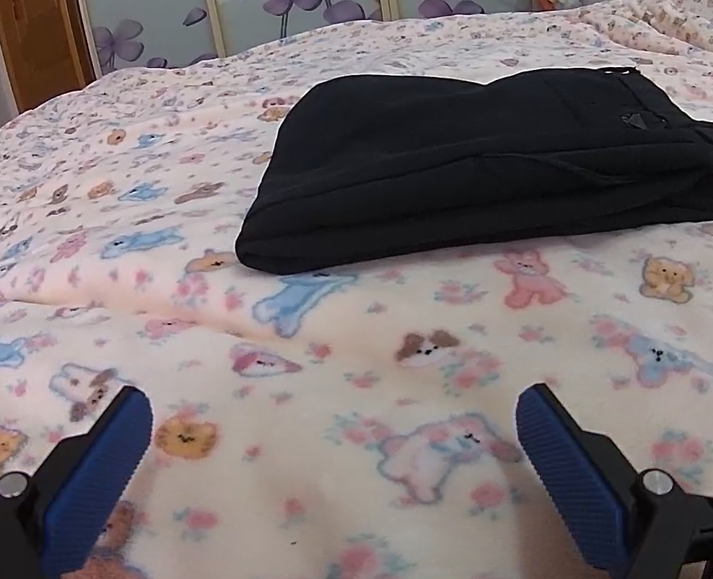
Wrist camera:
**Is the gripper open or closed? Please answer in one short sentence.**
The gripper is open.

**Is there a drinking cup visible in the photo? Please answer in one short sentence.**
No, there is no drinking cup visible in the photo.

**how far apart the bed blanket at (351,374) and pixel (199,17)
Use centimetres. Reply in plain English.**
Straight line: 225.7 centimeters.

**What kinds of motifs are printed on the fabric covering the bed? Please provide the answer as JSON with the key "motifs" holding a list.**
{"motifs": ["cartoon animals", "flowers"]}

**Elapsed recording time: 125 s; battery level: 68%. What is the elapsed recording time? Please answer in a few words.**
125 seconds

